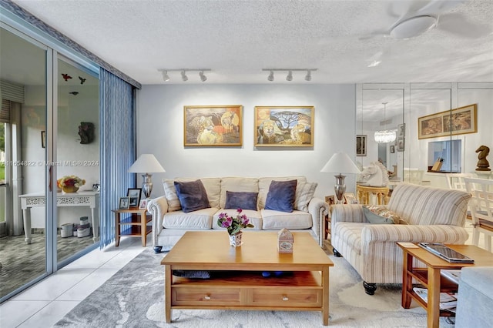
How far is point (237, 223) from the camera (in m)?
2.100
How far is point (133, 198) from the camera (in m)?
3.567
